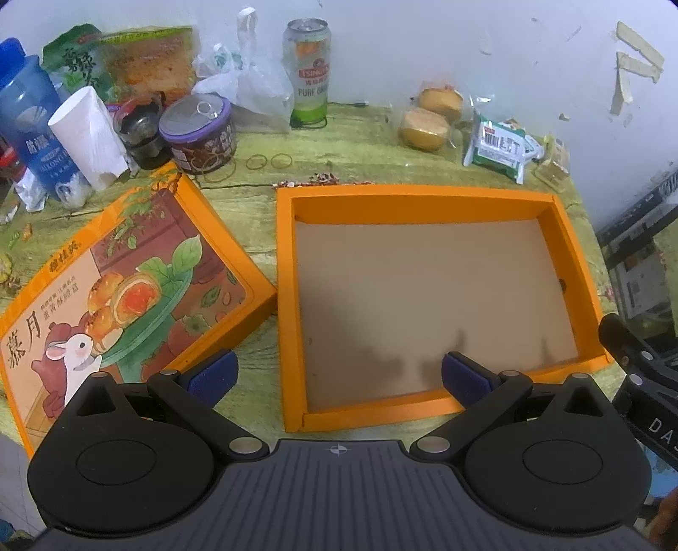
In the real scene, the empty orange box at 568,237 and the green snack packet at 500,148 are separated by 0.17 m, point to point.
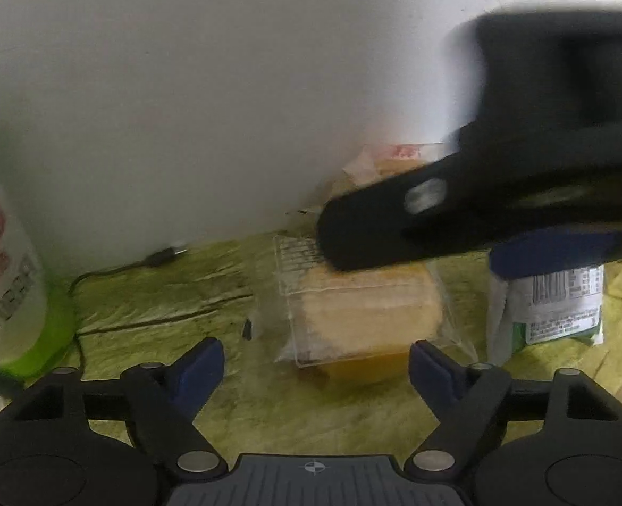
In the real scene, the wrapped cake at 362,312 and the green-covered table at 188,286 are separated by 0.10 m, point to point.
